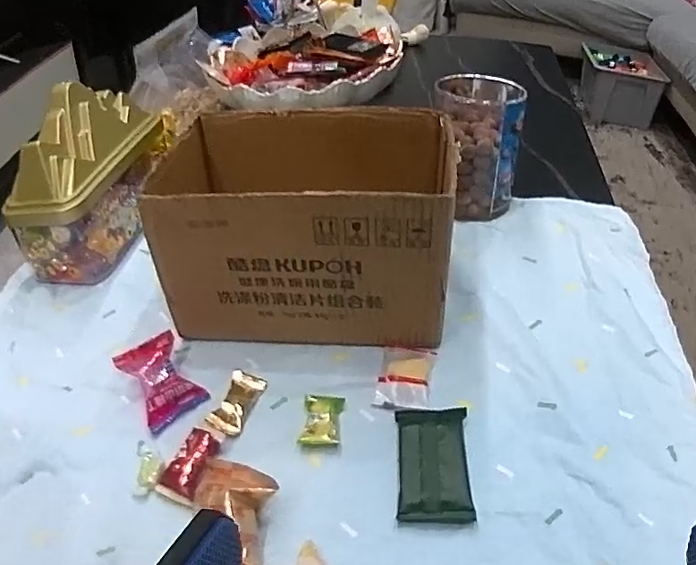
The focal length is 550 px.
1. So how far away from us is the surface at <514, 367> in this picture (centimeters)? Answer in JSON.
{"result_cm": 43.0}
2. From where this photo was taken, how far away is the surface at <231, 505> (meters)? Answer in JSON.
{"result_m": 0.320}
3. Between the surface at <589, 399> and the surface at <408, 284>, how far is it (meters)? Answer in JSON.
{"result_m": 0.171}
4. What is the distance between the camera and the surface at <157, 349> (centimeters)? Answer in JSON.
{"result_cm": 43.3}
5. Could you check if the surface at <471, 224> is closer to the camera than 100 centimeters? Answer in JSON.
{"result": true}
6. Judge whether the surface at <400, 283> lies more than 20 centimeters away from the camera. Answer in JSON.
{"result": true}
